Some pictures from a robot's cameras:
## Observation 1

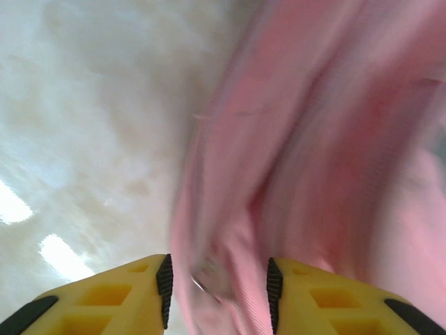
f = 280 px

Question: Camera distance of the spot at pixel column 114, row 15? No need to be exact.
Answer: 0.14 metres.

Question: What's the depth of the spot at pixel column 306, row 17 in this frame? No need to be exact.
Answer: 0.16 metres.

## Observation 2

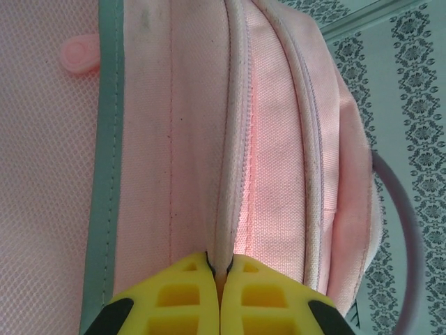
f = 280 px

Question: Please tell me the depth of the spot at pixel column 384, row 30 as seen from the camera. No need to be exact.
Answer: 0.64 metres.

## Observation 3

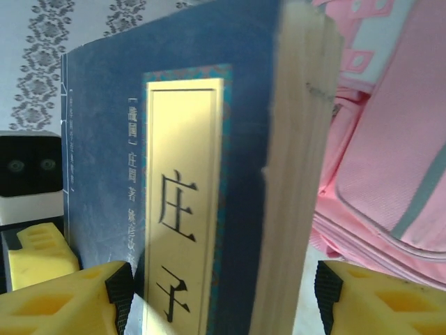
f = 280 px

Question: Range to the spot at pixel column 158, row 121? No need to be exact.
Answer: 0.08 metres.

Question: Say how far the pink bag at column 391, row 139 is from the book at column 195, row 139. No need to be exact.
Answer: 0.23 metres.

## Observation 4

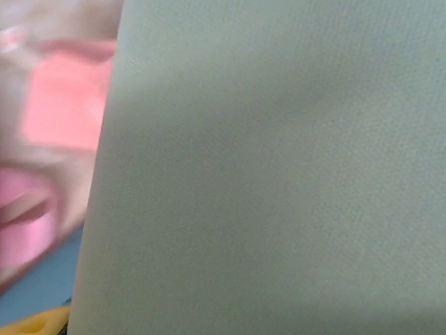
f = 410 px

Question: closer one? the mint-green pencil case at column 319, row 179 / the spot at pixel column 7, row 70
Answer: The mint-green pencil case at column 319, row 179.

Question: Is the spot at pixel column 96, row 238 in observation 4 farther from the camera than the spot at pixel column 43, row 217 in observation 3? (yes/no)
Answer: No.

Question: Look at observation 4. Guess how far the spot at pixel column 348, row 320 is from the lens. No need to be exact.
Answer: 0.06 metres.

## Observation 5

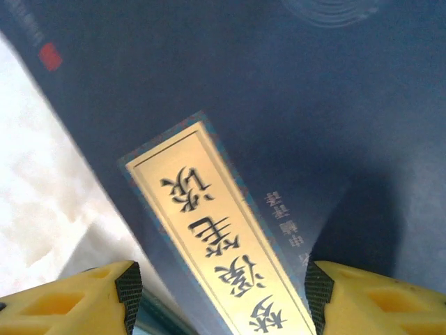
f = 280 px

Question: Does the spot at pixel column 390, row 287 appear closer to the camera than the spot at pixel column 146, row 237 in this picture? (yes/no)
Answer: Yes.

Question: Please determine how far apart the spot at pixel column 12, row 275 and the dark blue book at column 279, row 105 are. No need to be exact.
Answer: 0.16 metres.

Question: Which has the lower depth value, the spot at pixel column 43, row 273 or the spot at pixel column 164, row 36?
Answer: The spot at pixel column 164, row 36.

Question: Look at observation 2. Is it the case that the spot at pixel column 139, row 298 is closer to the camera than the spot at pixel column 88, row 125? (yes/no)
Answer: Yes.

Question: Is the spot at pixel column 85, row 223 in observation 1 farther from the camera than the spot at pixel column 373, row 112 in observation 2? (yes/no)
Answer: No.

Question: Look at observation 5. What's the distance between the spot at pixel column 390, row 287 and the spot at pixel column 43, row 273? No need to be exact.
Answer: 0.15 metres.

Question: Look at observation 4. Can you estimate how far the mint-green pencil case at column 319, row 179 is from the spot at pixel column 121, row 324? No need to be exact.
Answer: 0.04 metres.

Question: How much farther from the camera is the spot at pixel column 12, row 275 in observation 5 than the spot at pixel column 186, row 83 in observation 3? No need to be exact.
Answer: 0.07 metres.

